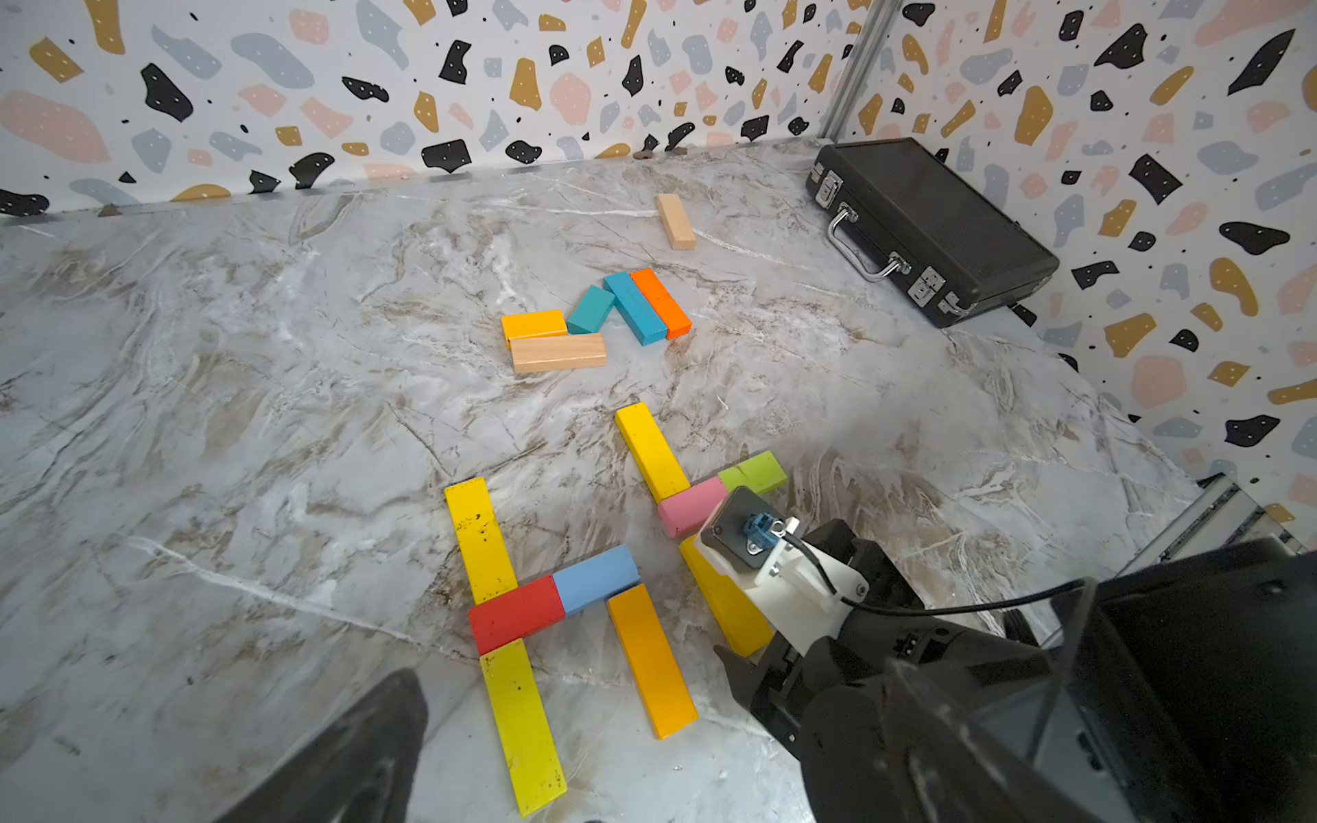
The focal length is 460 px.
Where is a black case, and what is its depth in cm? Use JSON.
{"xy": [971, 264], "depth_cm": 56.0}
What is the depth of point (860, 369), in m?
0.526
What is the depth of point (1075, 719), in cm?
13.9
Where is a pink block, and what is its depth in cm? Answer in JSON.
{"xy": [683, 512], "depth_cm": 37.9}
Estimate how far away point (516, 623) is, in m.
0.315
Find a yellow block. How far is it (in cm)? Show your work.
Pixel: (505, 666)
Edge pixels: (499, 734), (546, 720)
Size in the image = √((546 - 499)² + (734 - 720)²) = 49 px
True size ≈ 2.9 cm
Depth = focal length × true size / size in the image = 460 × 2.9 / 49 = 27.2 cm
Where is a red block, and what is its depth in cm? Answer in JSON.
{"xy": [518, 612], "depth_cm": 31.9}
